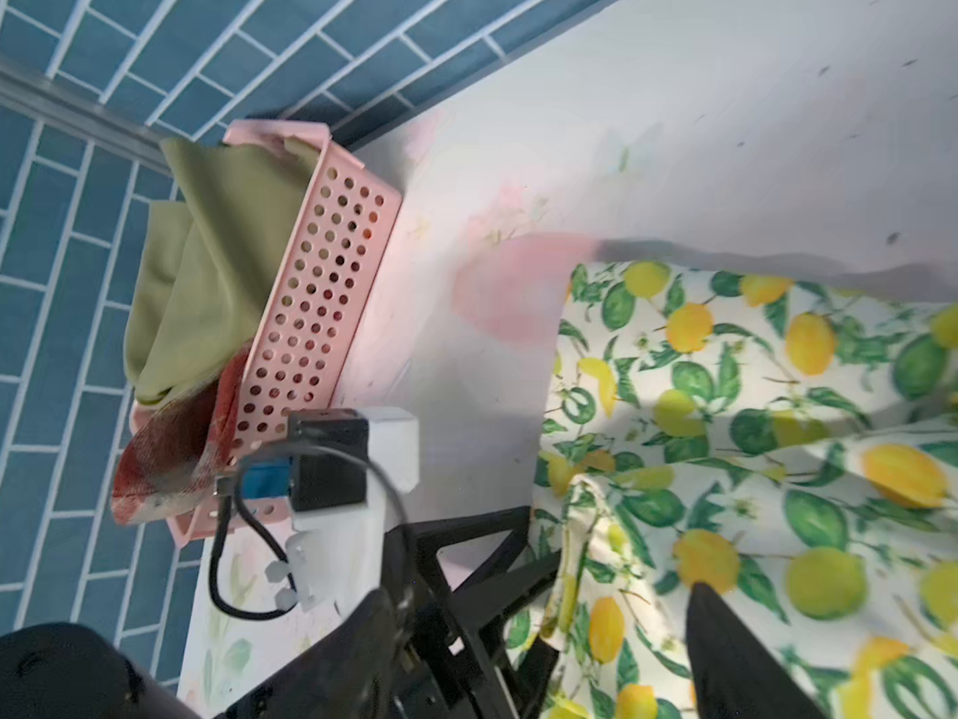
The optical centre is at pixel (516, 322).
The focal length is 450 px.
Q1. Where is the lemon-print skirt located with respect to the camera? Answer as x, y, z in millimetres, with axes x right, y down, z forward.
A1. (115, 38, 195)

